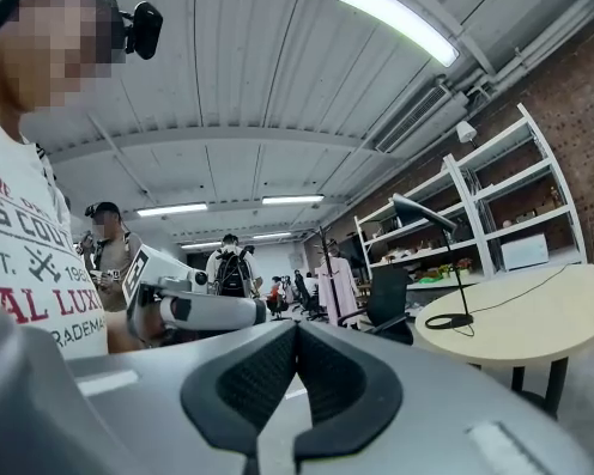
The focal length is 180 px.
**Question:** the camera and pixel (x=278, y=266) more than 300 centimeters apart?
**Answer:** Yes

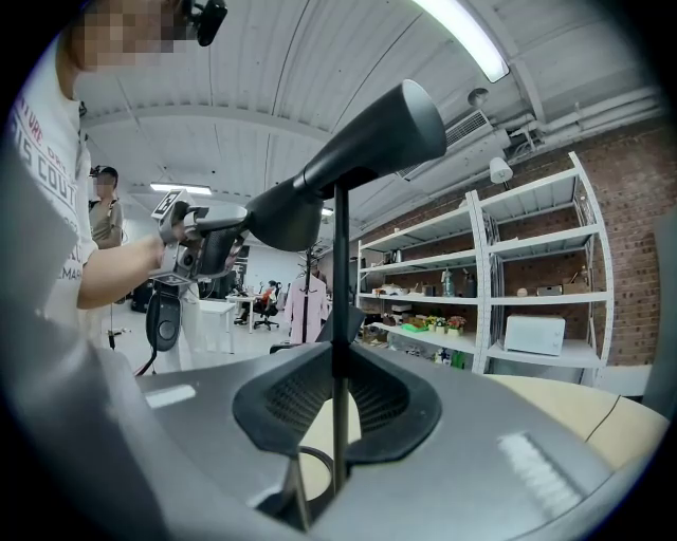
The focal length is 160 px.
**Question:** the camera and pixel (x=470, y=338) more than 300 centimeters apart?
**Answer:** No

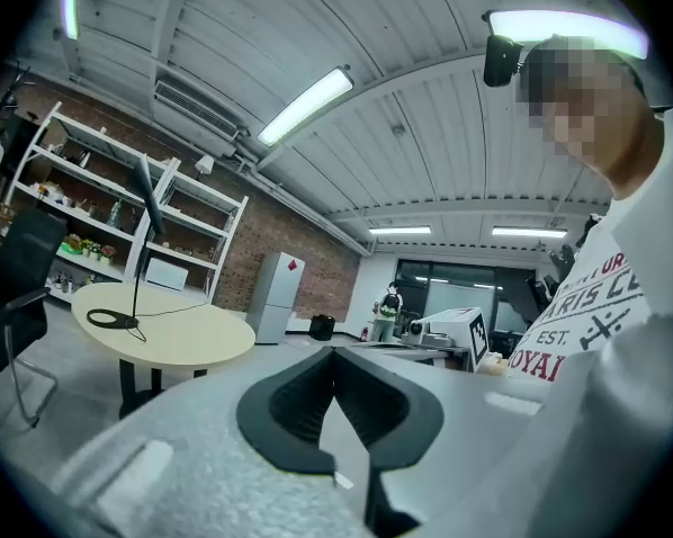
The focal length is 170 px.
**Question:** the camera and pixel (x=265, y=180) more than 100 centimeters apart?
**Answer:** Yes

